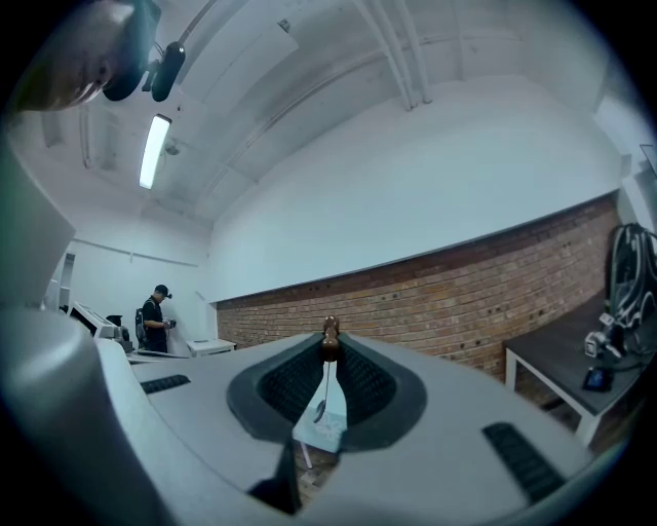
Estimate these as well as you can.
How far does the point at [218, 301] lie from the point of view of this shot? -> 85.7 inches
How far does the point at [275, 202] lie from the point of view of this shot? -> 66.6 inches
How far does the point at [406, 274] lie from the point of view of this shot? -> 39.1 inches
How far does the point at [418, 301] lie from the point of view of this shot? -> 36.2 inches
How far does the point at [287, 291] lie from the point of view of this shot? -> 60.8 inches
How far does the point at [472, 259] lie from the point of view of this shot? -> 30.5 inches
